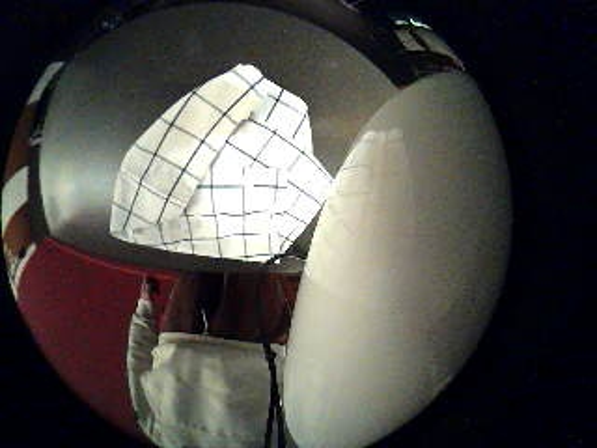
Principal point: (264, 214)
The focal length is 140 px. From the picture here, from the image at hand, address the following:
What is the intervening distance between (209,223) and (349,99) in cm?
37.0

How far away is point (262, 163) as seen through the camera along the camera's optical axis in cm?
22.6

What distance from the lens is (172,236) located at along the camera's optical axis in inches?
9.41

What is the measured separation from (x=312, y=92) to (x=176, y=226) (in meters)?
0.343

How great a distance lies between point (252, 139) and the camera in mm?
210

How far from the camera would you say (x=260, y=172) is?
232mm

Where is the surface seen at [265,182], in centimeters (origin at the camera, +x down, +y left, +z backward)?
(-5.4, -0.2, -23.8)

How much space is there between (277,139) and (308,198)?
119mm

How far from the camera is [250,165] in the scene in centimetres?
22.7

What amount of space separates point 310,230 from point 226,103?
280 mm

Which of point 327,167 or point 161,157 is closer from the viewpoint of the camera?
point 161,157

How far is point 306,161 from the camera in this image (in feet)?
0.746

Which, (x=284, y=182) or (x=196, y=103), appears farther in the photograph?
(x=284, y=182)

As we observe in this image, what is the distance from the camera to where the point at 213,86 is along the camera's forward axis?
153mm

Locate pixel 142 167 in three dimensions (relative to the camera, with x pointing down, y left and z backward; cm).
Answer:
(-7.5, 19.3, -17.8)

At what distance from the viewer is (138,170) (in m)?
0.178

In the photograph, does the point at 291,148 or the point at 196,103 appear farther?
the point at 291,148

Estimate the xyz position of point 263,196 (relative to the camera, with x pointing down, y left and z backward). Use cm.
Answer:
(-3.0, 0.1, -24.8)

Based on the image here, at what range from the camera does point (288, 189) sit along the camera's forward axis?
0.245 m

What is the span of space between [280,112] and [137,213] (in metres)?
0.299

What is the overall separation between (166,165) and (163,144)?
0.106 feet
